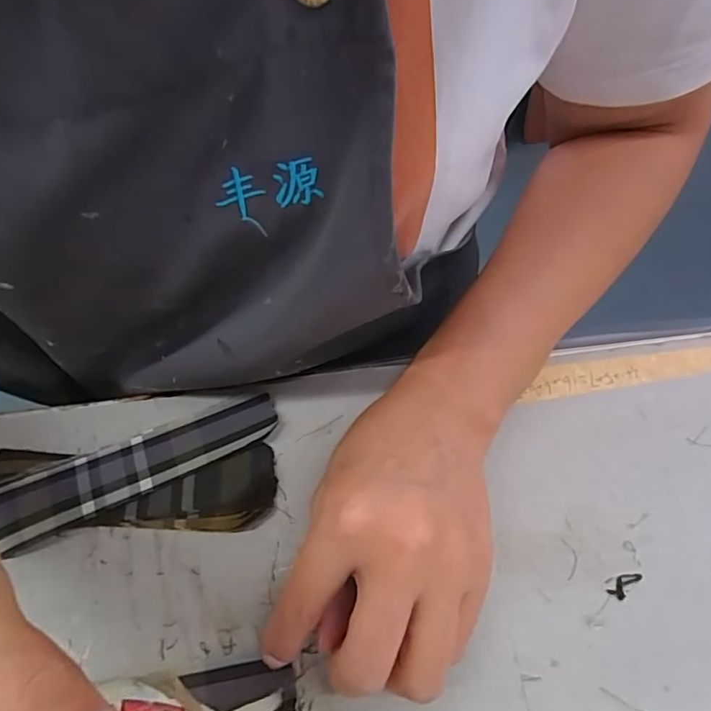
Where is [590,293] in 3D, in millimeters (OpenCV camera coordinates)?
(122, -32, 264)

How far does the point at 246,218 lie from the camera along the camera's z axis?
195 millimetres

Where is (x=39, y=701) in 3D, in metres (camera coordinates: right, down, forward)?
(-0.065, 0.071, 0.111)

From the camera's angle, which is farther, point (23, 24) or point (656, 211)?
point (656, 211)

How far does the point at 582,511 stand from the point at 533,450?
1.39 inches

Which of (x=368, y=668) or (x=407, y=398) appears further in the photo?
(x=407, y=398)

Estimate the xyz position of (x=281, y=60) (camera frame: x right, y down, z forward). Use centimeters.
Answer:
(-2.4, -9.5, 16.6)

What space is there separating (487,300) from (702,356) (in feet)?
0.417

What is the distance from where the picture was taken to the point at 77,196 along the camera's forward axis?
17.9 centimetres

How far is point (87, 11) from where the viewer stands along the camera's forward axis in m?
0.135

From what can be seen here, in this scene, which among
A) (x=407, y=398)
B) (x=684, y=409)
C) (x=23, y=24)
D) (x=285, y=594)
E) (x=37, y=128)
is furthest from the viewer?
(x=684, y=409)

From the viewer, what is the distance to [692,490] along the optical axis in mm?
241

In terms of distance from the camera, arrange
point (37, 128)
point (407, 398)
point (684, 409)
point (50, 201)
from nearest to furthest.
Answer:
point (37, 128), point (50, 201), point (407, 398), point (684, 409)

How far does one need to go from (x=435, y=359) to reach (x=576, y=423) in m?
0.083

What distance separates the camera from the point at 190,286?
0.220 m

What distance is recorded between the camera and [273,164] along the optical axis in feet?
0.607

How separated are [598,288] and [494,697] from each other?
0.196 meters

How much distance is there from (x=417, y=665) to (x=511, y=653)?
0.057m

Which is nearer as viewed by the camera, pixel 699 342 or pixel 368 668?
pixel 368 668

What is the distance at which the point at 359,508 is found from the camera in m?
0.192

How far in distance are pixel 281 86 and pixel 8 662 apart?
0.172 meters

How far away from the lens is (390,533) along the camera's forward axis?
0.186 metres

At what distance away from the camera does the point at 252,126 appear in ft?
0.585
